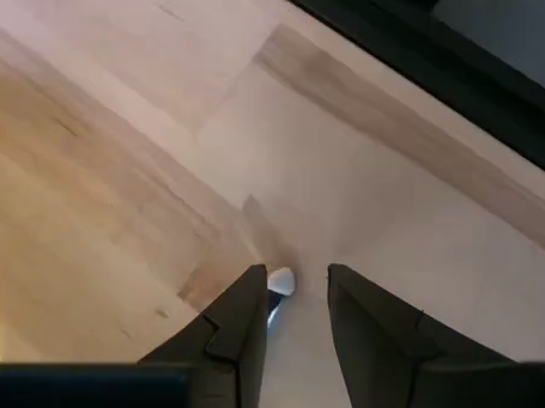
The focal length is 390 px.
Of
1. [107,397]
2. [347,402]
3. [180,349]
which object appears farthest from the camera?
[347,402]

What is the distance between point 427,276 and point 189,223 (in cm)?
7.7

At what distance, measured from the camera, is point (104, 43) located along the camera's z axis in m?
0.133

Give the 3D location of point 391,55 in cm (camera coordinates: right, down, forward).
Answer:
(3.8, -4.8, 12.6)

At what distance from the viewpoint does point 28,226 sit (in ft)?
0.425

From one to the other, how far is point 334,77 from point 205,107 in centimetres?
4.4

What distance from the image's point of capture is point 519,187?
0.398 ft

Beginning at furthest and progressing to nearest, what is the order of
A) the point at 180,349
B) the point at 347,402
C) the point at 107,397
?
the point at 347,402
the point at 180,349
the point at 107,397

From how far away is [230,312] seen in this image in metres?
0.074

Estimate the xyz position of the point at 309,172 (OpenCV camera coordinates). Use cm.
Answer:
(1.2, -1.0, 12.5)

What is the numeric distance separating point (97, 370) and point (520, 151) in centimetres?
13.1

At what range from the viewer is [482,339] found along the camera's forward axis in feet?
0.388

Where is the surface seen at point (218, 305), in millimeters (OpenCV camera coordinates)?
(-11, 20, 77)

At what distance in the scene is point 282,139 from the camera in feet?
0.416

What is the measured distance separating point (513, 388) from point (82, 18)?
6.18 inches

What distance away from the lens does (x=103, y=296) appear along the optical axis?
12.6cm

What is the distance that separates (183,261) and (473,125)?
0.335 ft

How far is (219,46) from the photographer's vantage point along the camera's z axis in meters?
0.131

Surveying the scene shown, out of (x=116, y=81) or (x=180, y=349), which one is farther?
(x=116, y=81)

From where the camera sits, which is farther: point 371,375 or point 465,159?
point 465,159

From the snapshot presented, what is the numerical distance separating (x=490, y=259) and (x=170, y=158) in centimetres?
10.6

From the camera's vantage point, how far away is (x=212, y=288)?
0.407 ft
